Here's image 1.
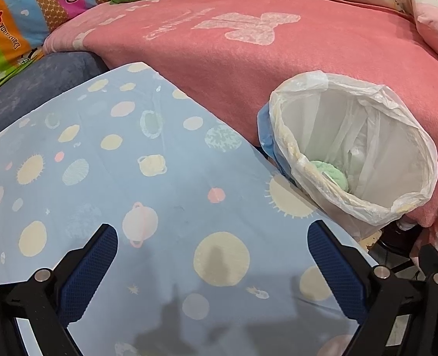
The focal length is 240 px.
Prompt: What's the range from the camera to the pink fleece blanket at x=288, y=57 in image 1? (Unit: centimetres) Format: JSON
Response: {"estimate_cm": 37.6}

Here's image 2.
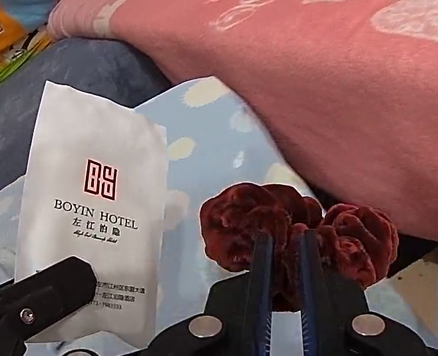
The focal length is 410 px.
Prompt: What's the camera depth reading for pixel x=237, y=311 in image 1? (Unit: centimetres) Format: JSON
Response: {"estimate_cm": 18.4}

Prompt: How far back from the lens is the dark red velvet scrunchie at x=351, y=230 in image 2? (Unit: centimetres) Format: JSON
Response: {"estimate_cm": 14.2}

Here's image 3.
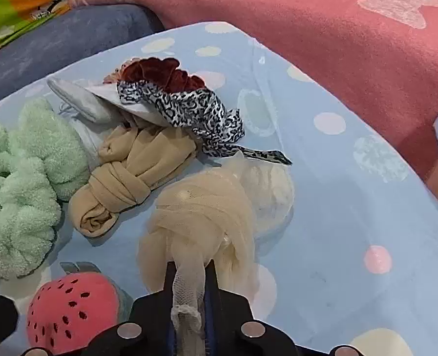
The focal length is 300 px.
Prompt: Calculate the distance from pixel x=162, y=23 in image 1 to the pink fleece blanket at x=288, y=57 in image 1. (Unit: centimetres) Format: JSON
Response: {"estimate_cm": 40.3}

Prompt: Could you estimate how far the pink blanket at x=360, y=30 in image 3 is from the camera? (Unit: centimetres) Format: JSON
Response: {"estimate_cm": 33.0}

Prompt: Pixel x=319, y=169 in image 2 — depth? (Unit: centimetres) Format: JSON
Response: {"estimate_cm": 50.1}

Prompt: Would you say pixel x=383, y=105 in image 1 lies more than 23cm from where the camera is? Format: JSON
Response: {"estimate": true}

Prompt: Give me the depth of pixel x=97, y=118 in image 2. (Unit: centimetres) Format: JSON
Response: {"estimate_cm": 18.3}

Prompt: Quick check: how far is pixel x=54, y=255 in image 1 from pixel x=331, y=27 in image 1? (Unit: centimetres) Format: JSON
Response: {"estimate_cm": 71.5}

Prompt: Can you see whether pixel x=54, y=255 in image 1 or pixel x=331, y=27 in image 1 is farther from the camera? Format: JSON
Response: {"estimate": "pixel x=331, y=27 in image 1"}

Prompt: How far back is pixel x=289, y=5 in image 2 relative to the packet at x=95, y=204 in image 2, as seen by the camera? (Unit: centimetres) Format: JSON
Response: {"estimate_cm": 27.9}

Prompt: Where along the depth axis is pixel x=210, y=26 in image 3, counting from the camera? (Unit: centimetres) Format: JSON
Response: {"estimate_cm": 44.1}

